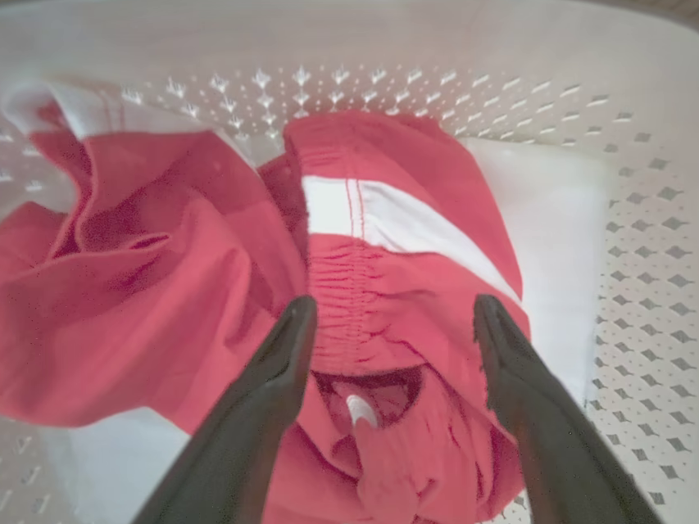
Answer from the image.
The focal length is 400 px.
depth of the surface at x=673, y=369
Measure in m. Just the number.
0.167

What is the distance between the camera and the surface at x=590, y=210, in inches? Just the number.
7.6

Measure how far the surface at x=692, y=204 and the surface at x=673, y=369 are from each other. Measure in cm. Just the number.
7.9

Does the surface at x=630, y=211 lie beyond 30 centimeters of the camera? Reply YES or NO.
NO.

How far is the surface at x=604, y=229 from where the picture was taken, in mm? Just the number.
191

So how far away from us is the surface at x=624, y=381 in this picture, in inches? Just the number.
7.6

